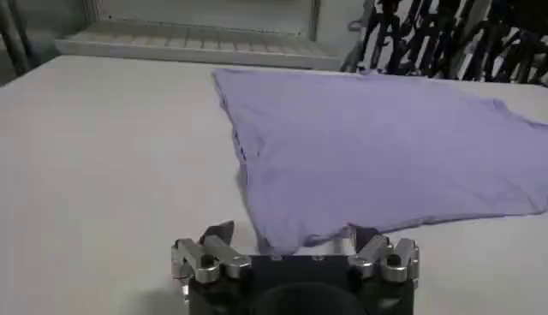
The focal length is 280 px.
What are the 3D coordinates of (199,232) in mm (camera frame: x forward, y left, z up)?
(221, 59, -56)

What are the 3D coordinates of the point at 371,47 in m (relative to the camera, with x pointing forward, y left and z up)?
(1.222, -0.418, 0.494)

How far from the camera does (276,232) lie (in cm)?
22.9

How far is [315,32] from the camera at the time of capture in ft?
4.241

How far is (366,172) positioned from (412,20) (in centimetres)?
94.9

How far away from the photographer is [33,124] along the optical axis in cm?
32.0

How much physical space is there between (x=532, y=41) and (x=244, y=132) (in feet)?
5.015

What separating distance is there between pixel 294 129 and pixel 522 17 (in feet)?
4.643

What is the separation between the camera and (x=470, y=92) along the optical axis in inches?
25.52

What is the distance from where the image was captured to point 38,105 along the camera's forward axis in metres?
0.358

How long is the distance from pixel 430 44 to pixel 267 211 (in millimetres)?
1314

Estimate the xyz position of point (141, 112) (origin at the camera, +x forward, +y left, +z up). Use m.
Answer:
(0.377, 0.179, 0.065)

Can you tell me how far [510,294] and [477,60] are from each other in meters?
1.454

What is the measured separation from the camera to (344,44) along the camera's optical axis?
1378 mm

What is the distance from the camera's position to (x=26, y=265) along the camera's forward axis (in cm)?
18.0

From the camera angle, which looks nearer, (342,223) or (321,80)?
(342,223)

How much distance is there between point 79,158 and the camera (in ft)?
0.914

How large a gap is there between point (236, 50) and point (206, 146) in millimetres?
776

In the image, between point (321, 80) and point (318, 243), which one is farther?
point (321, 80)

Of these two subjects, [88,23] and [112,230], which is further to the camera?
[88,23]

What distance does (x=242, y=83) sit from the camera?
0.511 m

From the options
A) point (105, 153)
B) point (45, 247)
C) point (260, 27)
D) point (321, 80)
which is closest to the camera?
point (45, 247)

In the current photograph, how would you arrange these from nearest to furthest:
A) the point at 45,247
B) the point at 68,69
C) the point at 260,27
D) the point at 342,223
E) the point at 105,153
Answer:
the point at 45,247
the point at 342,223
the point at 105,153
the point at 68,69
the point at 260,27
